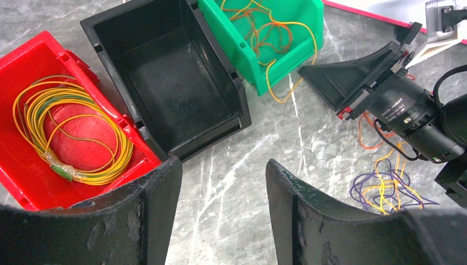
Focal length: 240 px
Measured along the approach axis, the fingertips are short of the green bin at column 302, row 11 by 23.6 centimetres.
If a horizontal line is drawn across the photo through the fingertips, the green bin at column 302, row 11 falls above it.
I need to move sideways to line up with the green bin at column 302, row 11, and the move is 9.4 centimetres right.
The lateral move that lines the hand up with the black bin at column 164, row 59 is 9.1 centimetres left.
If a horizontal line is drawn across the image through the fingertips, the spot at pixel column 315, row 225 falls below it.
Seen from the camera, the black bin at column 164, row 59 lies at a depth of 32.9 centimetres.
